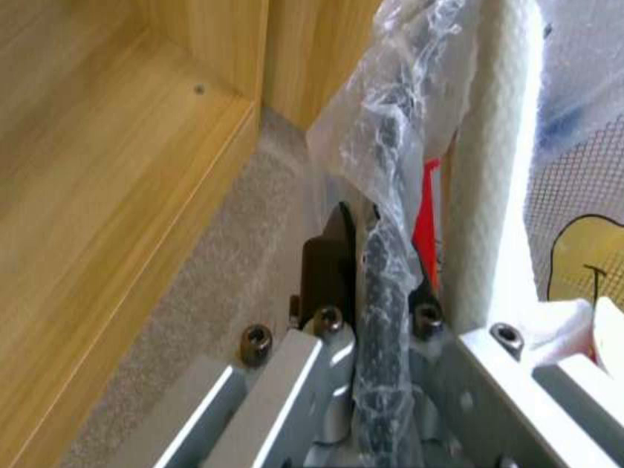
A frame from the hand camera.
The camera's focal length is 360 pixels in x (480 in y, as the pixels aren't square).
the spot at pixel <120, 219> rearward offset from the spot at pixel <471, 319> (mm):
329
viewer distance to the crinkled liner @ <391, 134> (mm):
112
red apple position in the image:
Not in frame.
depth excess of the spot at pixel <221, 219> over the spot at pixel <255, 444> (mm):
483
